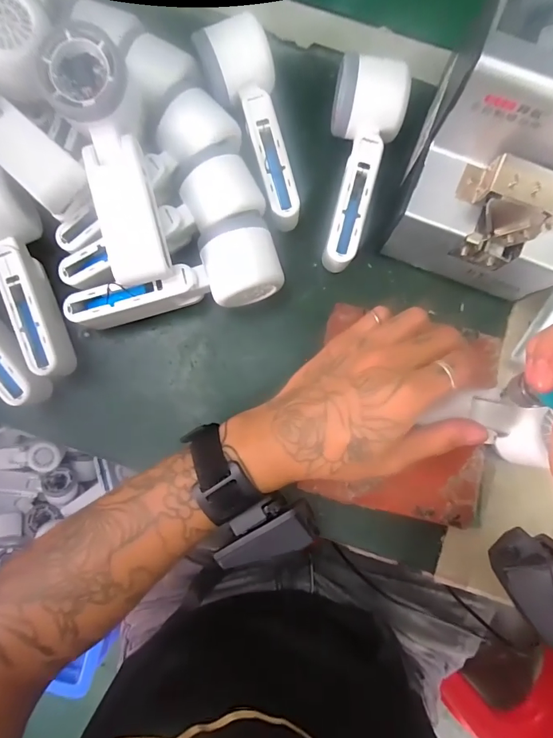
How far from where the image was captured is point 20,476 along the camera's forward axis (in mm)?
744

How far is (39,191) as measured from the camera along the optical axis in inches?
11.55

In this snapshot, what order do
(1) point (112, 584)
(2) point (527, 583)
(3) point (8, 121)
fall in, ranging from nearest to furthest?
(2) point (527, 583)
(1) point (112, 584)
(3) point (8, 121)

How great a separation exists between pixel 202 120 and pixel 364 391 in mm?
238

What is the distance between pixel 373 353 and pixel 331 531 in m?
0.165

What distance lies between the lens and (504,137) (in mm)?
278

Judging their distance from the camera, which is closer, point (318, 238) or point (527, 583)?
point (527, 583)

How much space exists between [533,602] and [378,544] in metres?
0.123

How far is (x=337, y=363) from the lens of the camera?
275mm

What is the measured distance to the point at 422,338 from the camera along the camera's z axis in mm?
271

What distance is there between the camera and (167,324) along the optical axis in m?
0.356

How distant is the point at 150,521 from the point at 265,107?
12.41 inches

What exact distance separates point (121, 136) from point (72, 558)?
283 mm

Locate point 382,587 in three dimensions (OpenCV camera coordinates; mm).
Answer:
(119, 247, 476)

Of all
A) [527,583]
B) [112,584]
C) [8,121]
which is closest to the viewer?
[527,583]

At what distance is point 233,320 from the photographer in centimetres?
35.7

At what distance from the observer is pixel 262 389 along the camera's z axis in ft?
1.185

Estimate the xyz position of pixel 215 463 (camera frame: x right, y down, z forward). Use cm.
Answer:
(-3.8, 5.9, 26.4)

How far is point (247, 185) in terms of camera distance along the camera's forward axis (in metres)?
0.329

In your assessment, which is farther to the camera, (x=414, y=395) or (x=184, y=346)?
(x=184, y=346)

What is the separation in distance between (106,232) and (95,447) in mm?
168

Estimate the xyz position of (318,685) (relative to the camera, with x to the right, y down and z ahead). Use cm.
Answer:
(3.3, 24.9, 33.1)

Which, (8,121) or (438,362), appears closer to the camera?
(438,362)
